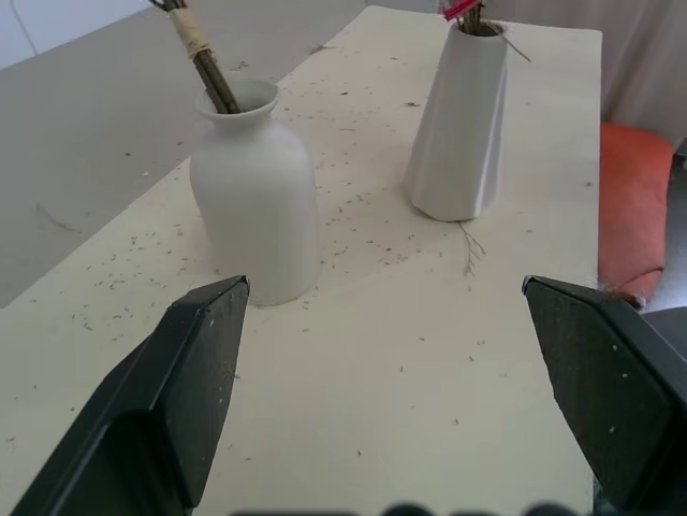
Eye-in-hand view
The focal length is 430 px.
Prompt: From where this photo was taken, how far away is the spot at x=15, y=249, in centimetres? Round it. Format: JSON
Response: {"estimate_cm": 34}

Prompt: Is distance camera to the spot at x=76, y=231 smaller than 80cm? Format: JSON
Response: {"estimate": true}

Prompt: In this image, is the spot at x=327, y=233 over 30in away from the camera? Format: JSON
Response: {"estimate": false}

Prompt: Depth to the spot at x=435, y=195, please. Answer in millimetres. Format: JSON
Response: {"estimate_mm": 336}

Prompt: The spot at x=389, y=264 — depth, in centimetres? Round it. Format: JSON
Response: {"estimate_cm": 32}

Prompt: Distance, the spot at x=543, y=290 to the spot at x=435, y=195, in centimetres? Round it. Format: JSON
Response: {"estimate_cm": 25}

